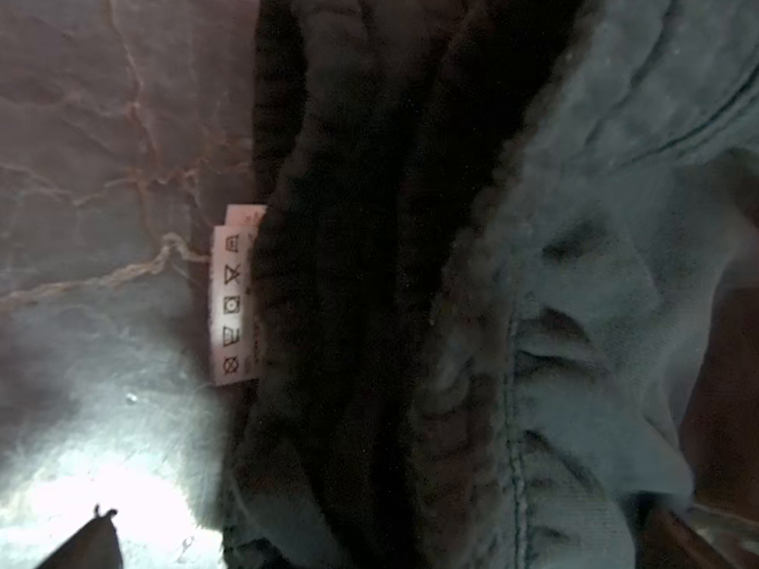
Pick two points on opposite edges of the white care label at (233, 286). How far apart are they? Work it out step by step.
True size ≈ 4.4 cm
Edge pixels: (229, 384), (238, 205)
Size in the image = √((238 − 229)² + (384 − 205)²) = 179 px
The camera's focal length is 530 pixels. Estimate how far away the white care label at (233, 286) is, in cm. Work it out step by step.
Depth = focal length × true size ÷ size in the image = 530 × 4.4 ÷ 179 = 13.0 cm
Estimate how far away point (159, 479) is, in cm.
13.0
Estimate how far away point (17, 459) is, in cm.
11.2
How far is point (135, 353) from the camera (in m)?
0.123
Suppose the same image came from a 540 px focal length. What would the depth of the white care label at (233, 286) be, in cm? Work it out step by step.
Depth = focal length × true size ÷ size in the image = 540 × 4.4 ÷ 179 = 13.3 cm
